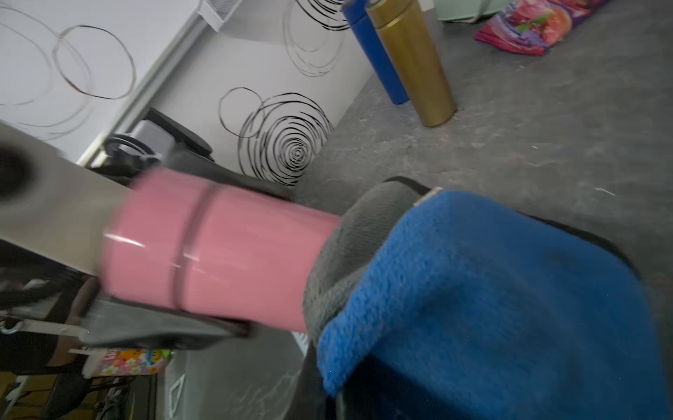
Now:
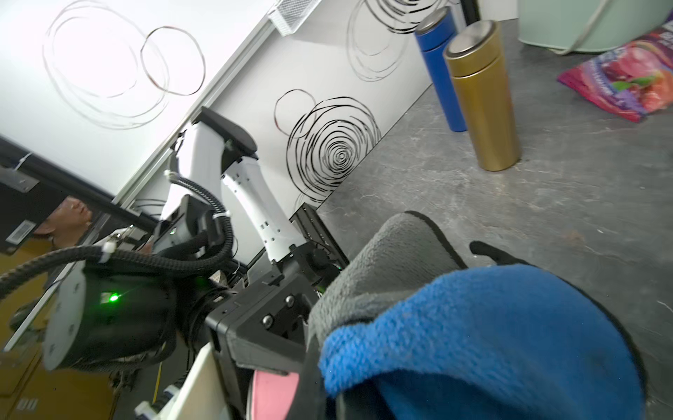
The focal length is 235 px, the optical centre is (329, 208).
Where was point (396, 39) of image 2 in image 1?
[332, 35]
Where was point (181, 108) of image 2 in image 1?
[109, 114]
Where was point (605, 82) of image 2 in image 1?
[510, 28]
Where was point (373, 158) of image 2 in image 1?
[327, 147]
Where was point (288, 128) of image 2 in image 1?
[236, 128]
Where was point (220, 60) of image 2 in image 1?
[150, 60]
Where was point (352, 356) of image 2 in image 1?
moved
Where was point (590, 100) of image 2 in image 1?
[503, 49]
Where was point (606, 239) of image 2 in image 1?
[541, 152]
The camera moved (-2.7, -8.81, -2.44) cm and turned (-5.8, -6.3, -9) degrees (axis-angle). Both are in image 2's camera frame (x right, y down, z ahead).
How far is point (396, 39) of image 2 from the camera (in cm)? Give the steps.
Same point in image 1: (332, 35)
Lens distortion: small, but non-square pixels can throw off triangulation
Depth by eye ≈ 66.1 cm
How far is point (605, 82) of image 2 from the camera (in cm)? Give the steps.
Same point in image 1: (510, 28)
Lens distortion: small, but non-square pixels can throw off triangulation
Depth by eye ≈ 35.7 cm
